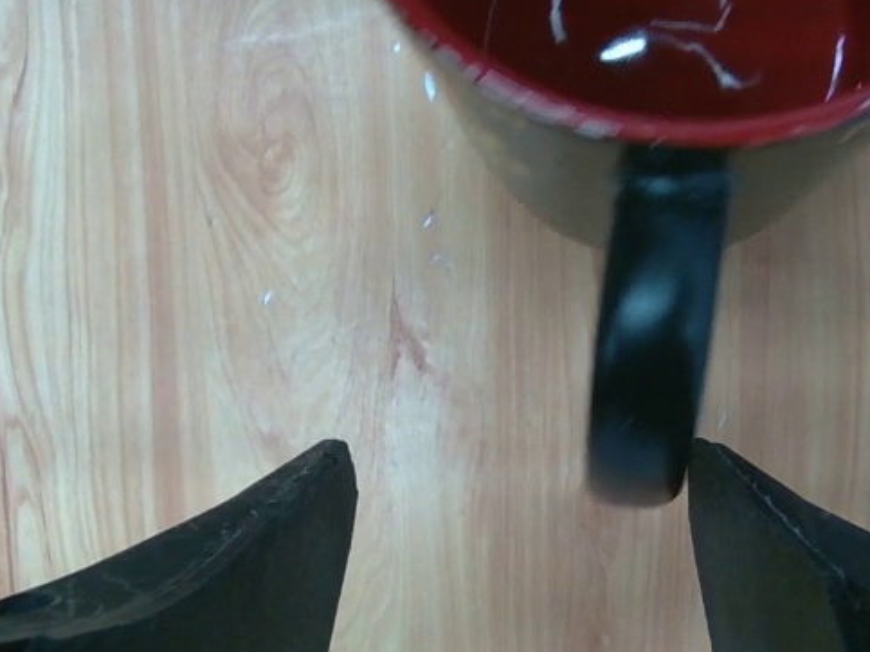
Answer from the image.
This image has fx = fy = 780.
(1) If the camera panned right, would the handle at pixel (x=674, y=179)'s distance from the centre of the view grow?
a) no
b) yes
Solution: a)
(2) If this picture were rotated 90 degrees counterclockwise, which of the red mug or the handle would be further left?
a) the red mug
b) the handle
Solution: a)
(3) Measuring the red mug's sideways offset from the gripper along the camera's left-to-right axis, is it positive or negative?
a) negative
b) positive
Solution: b)
